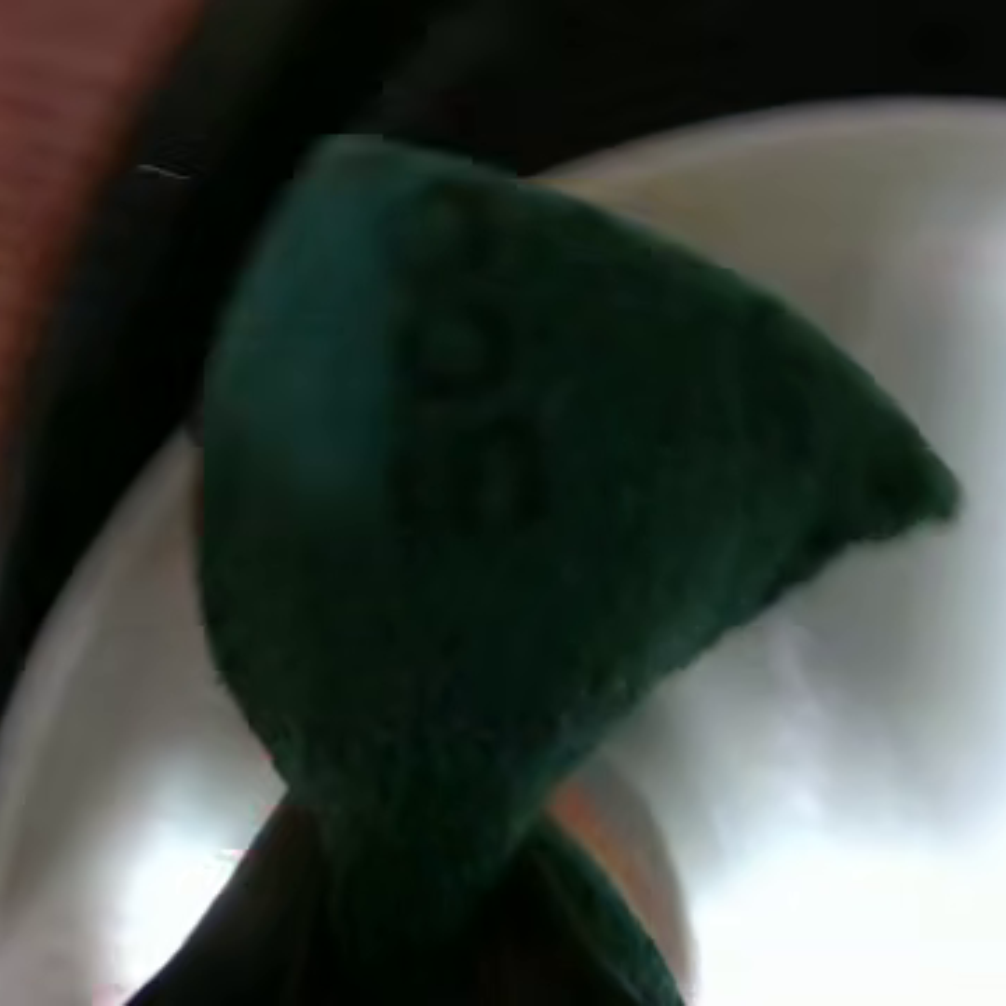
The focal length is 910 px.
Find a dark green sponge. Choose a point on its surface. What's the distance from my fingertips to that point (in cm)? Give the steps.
Where the fingertips would meet: at (381, 826), depth: about 9.5 cm
Dark green sponge: at (546, 448), depth: about 7.3 cm
Ahead = object depth - fingertip depth = 7.3 - 9.5 = -2.2 cm
Right of the fingertips: about 1.4 cm
Down from the fingertips: about -3.8 cm
Total distance = sqrt(ahead^2 + right^2 + down^2) = sqrt((-2.2)^2 + 1.4^2 + (-3.8)^2) = 4.6 cm
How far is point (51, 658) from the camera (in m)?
0.10
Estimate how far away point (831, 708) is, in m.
0.12
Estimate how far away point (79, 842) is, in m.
0.11
